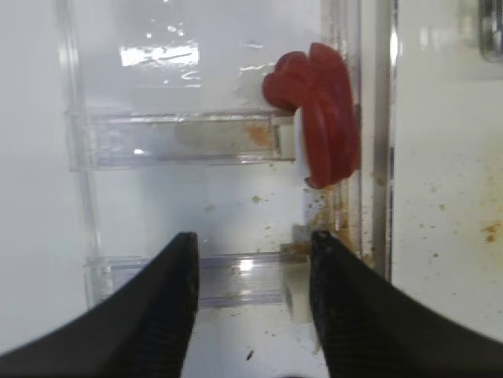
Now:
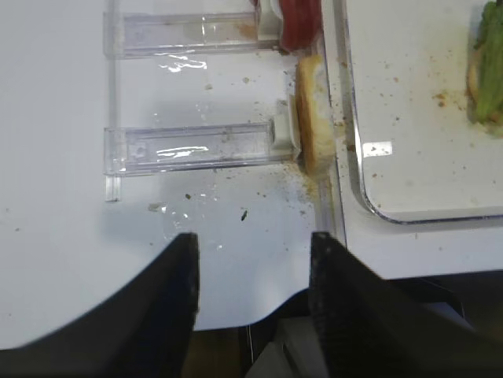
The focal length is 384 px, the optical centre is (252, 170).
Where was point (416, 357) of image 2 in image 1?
on the gripper
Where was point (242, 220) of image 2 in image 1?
[247, 359]
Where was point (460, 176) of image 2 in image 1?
[492, 319]
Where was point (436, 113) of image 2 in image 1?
[482, 249]
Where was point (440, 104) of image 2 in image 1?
[489, 238]
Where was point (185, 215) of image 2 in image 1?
hidden
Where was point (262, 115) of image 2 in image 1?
[275, 243]
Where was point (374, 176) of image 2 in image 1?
hidden
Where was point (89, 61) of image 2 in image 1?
[56, 175]
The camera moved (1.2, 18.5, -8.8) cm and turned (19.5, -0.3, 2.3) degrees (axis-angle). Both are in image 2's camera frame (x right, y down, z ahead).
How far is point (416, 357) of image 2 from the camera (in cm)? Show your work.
Same point in image 1: it moves with the camera, so can't triangulate
Depth by eye ≈ 5.6 cm
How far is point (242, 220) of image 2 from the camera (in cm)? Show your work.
Same point in image 1: (247, 359)
Lens distortion: small
With the camera's turn undone = (247, 359) rotated by (-19.5, 0.3, -2.3) degrees = (261, 564)
Disparity in y = 564 - 220 = 344 px
Pixels from centre = 564 - 170 = 394 px
Depth = (focal length · move down - pixels from centre · move ahead) / disparity = (384 · 18.5 - 394 · (-8.8)) / 344 = (7104 - (-3467.2)) / 344 = 10571.2 / 344 = 30.7 cm
